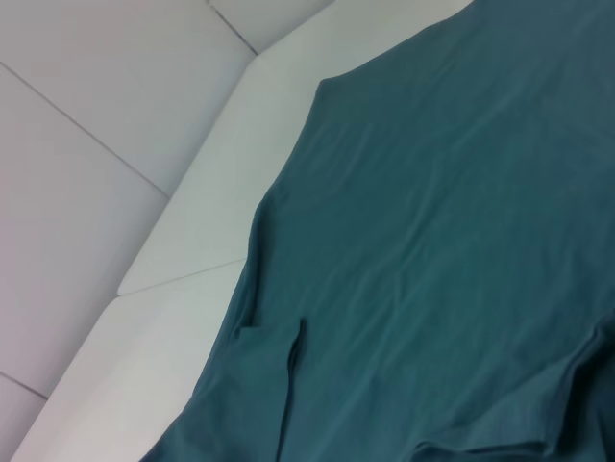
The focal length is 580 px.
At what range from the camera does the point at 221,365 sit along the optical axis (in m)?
0.526

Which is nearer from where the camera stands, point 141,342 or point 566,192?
point 566,192

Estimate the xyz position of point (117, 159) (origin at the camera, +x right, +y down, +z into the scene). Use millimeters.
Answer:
(-337, -129, 1012)

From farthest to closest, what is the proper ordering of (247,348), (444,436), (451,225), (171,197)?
(171,197) → (247,348) → (451,225) → (444,436)

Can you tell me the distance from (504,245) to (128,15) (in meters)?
0.913

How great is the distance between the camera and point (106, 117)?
1009 mm

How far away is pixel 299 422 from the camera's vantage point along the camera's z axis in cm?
41.3

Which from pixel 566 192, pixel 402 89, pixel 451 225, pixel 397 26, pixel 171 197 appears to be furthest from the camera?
pixel 171 197

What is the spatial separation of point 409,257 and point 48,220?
0.679 m

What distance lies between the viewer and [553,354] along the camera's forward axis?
0.307m

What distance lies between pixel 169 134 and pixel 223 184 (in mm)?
275

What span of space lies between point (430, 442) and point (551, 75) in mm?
308

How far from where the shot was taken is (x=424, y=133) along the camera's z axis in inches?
21.57

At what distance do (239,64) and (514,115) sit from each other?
85.6 cm

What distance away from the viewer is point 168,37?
1.113m

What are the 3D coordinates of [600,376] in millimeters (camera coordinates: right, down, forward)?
(136, 68, 279)

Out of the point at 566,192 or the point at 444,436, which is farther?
the point at 566,192

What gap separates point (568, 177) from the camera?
1.260ft

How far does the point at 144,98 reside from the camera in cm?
106.5

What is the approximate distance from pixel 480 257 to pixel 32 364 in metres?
0.732

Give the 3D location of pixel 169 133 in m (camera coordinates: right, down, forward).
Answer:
(-0.268, -0.188, 1.091)

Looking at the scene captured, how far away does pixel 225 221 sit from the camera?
2.551ft
